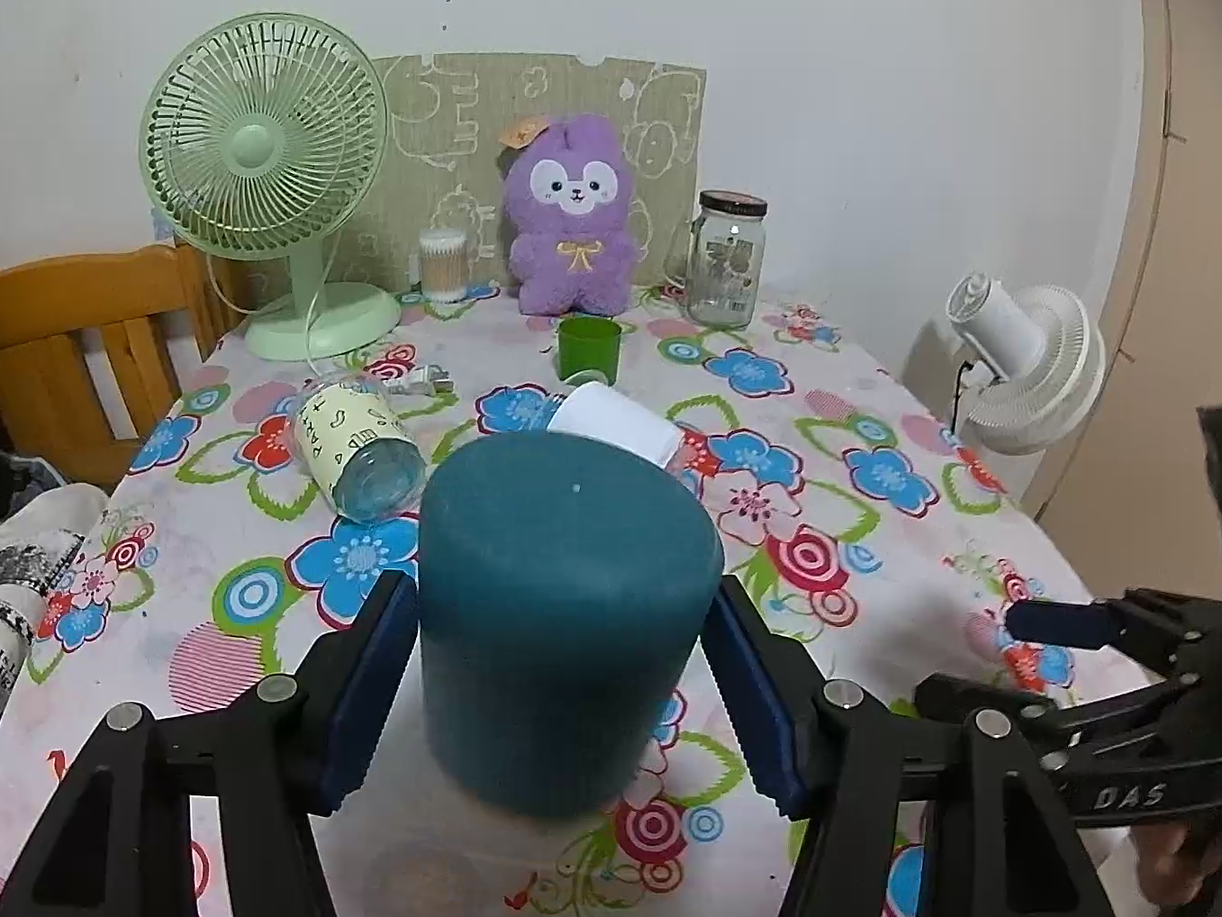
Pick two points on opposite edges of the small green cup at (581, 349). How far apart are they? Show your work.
Physical span ≈ 4.9 cm
Edges: (557, 348), (618, 351)
Span in pixels = sqrt((618 - 557)^2 + (351 - 348)^2) = 61 px
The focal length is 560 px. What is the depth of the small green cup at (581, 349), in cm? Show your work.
Distance = focal length * physical span / span in pixels = 560 * 4.9 / 61 = 45.0 cm
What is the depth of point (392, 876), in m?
0.15
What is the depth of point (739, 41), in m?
0.51
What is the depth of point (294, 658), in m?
0.24
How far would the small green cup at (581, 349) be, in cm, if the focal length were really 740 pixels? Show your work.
Distance = focal length * physical span / span in pixels = 740 * 4.9 / 61 = 59.4 cm
